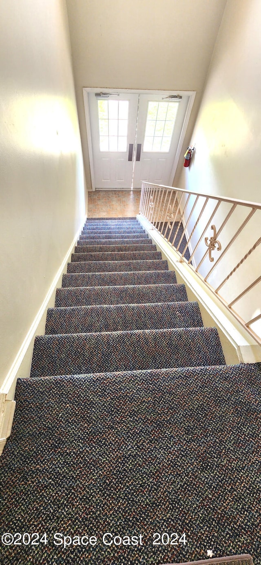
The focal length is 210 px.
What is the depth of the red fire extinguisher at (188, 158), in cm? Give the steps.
Edge pixels: (191, 146), (185, 167)
Real size ≈ 39.3 cm
Apparent size = √((191 − 185)² + (167 − 146)²) = 22 px
Depth = focal length × real size / apparent size = 210 × 39.3 / 22 = 375.1 cm
